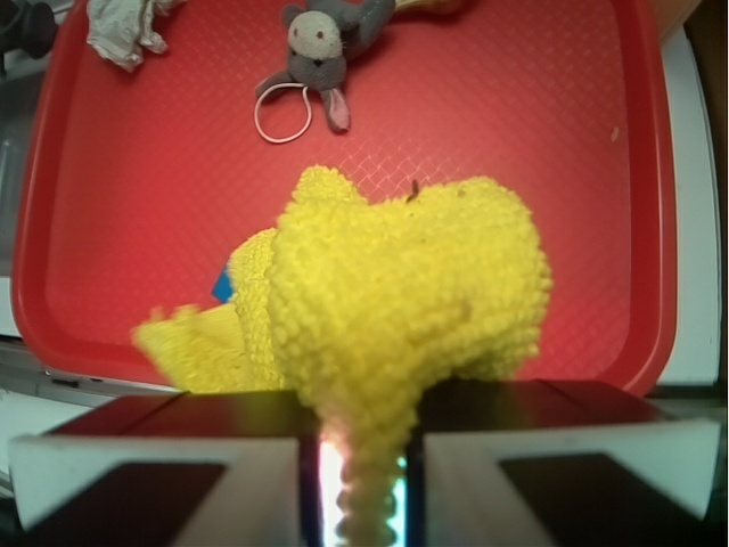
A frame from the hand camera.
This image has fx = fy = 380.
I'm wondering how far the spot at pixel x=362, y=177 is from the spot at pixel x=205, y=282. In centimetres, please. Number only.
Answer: 11.9
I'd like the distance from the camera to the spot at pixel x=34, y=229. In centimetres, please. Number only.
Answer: 24.7
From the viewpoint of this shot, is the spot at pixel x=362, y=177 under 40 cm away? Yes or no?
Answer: Yes
